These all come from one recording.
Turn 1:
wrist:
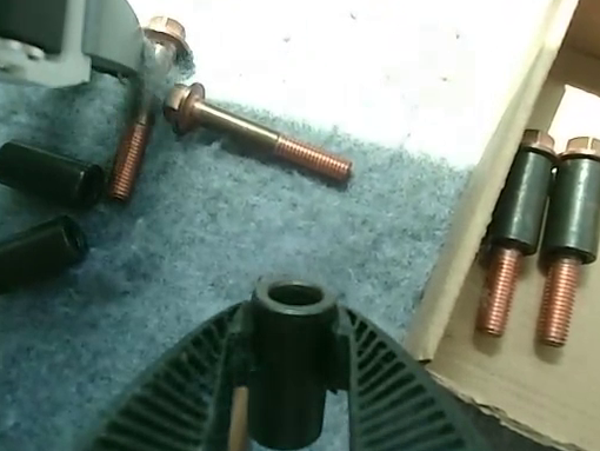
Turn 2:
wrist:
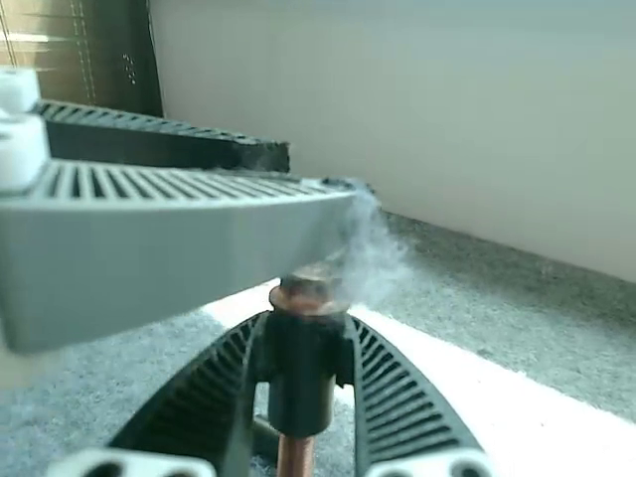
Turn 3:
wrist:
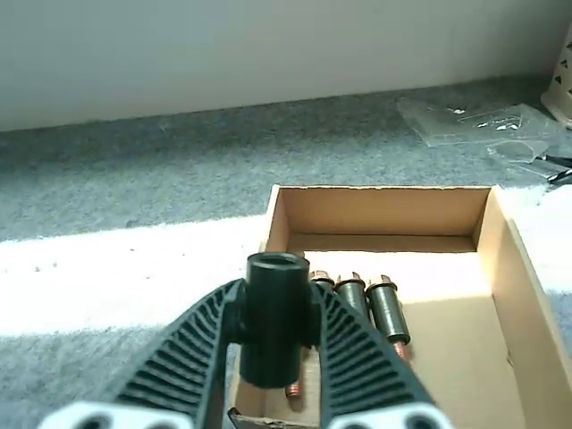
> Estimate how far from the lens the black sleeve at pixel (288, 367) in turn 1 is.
The black sleeve at pixel (288, 367) in turn 1 sits about 123 mm away.
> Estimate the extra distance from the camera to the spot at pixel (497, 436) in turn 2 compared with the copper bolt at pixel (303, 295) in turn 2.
The spot at pixel (497, 436) in turn 2 sits 153 mm further back.
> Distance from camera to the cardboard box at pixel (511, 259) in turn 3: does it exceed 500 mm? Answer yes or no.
no
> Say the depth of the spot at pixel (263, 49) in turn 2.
Looks like 562 mm.
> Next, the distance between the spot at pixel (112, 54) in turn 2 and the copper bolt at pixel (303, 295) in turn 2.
Estimated: 700 mm.
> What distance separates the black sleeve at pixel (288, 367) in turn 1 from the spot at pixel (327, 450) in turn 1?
I'd say 68 mm.
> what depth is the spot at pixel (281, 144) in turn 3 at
I'd estimate 408 mm.
